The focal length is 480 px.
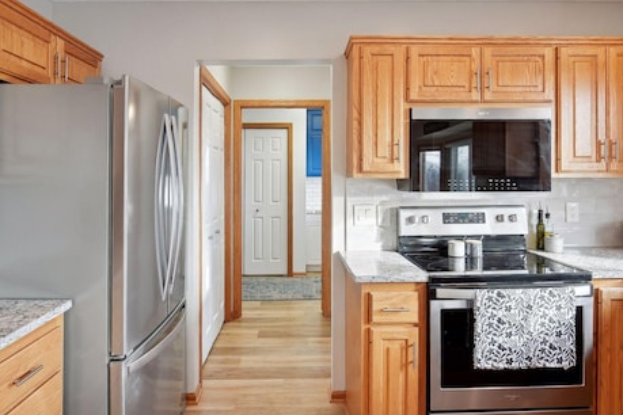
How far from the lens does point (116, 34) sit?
287 cm

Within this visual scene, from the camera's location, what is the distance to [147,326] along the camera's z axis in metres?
2.03

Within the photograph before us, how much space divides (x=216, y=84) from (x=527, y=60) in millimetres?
2117

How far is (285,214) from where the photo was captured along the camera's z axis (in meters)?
6.61

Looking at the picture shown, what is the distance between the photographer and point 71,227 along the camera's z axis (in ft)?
5.90

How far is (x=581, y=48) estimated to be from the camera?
2.62 metres

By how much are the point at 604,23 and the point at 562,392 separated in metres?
2.19

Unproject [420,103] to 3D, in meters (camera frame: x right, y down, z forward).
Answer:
(0.58, -0.56, 2.58)

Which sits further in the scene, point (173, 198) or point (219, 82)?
point (219, 82)

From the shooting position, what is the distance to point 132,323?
1.88m

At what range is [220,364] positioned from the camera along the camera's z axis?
3484mm

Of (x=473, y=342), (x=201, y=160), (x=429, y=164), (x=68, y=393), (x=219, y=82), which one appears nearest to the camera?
(x=68, y=393)

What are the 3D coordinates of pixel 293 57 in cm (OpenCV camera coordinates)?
(-11, -91, 290)

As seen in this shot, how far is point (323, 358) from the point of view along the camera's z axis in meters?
3.59

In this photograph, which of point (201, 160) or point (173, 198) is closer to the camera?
point (173, 198)

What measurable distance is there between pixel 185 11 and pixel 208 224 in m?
1.46

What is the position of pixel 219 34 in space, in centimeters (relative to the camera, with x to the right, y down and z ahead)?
(-56, -105, 289)

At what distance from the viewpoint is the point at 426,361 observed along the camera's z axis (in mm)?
2207

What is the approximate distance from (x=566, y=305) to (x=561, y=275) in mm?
133

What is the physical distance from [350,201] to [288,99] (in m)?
1.89

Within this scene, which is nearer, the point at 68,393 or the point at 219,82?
the point at 68,393

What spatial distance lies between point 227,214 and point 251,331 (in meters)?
1.07

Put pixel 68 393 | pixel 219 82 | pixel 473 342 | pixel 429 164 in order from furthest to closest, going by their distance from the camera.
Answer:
pixel 219 82 > pixel 429 164 > pixel 473 342 > pixel 68 393
